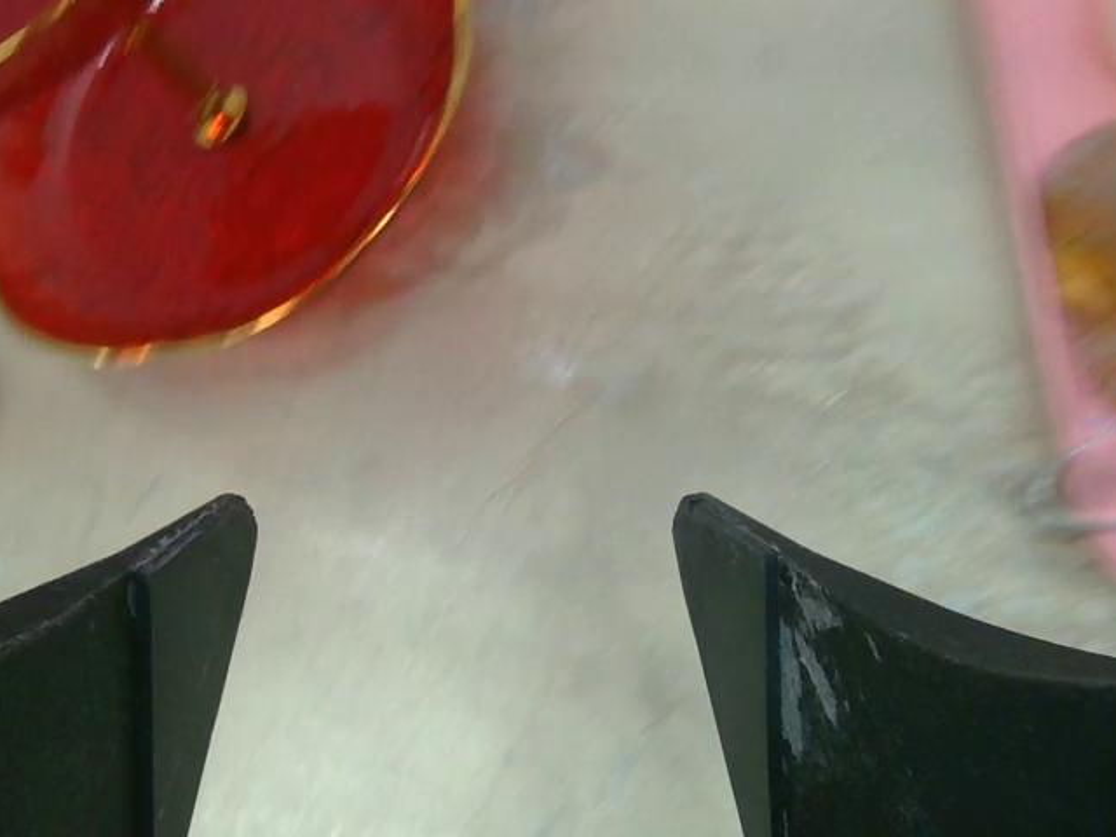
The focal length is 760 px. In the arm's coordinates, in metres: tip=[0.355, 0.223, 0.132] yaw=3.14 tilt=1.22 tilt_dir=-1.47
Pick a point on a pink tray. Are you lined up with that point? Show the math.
Pink tray: at (1059, 88)
Spot straight below the gripper: (560, 574)
Gap right in the image ~ 0.170 m
Gap up in the image ~ 0.146 m
Image right, in the arm's axes = (cos(yaw), sin(yaw)) = (cos(3.14), sin(3.14)) = (-1.000, 0.002)
Image up, in the arm's axes = (-sin(yaw), cos(yaw)) = (-0.002, -1.000)
Move = gap right * image right + gap up * image up = 0.170 * (-1.000, 0.002) + 0.146 * (-0.002, -1.000) = (-0.170, -0.146) m
Target = tip + move = (0.355, 0.223) + (-0.170, -0.146) = (0.185, 0.077) m
Length of the move = sqrt((-0.170)**2 + (-0.146)**2) = 0.224 m
Lined up (within 0.02 m)? 0.224 >= 0.02, so no
